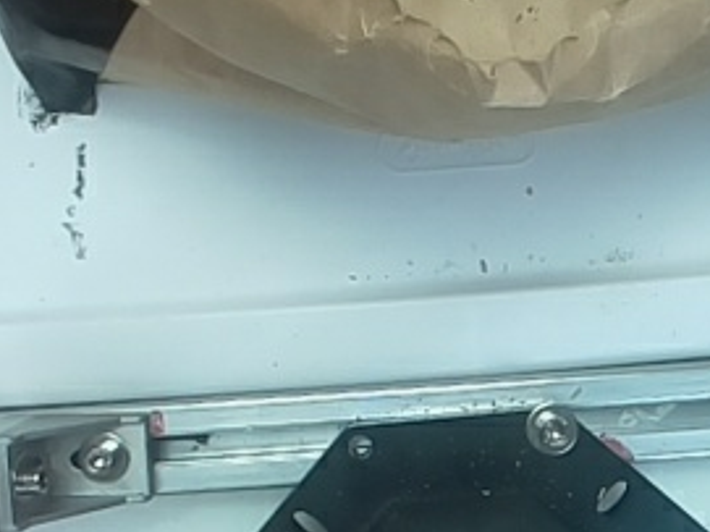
Now find how far pixel (362, 397) is from the aluminium rail at (674, 415). Report lengths in centimeters. Use a full sentence.
The aluminium rail at (674, 415) and pixel (362, 397) are 10.1 centimeters apart.
So how far away from us is pixel (247, 483) in this picture? Report lengths in centimeters. Use a full sentence.
Along the camera's viewing axis, pixel (247, 483) is 27.8 centimeters out.
Checking: how far is pixel (362, 397) from my camera right now? Report lengths in centimeters. Use a full sentence.
Pixel (362, 397) lies at roughly 28.0 centimeters from the camera.
The aluminium rail at (674, 415): more than 18 centimeters from the lens or not?
Yes
Where along the depth axis is pixel (320, 394), counting from the camera? Report lengths in centimeters. Use a full sentence.
The estimated depth of pixel (320, 394) from the camera is 28.3 centimeters.
Find the real distance, not the image one, between pixel (247, 483) and pixel (113, 501). Report lengths in centimeters. Tell me briefly.
Straight-line distance, pixel (247, 483) to pixel (113, 501): 4.4 centimeters.
What's the as-the-crow-flies distance from pixel (522, 14) to pixel (320, 394)? Report lengths in centimeters. Use a full sentence.
Taking depth into account, pixel (522, 14) and pixel (320, 394) are 14.3 centimeters apart.
